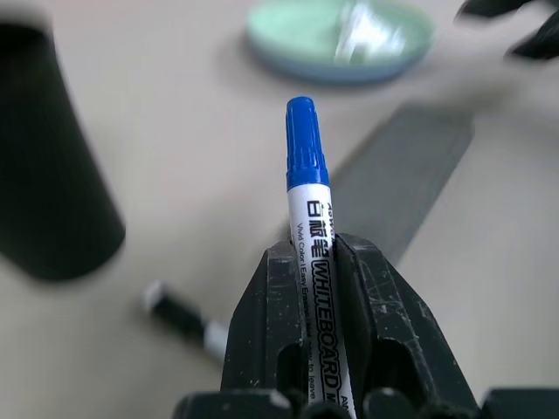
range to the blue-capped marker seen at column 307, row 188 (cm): 10.6
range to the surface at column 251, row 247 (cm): 19.9
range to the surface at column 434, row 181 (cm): 23.9
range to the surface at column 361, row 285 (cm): 7.2
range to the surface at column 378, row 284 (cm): 7.2
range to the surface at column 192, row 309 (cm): 17.0
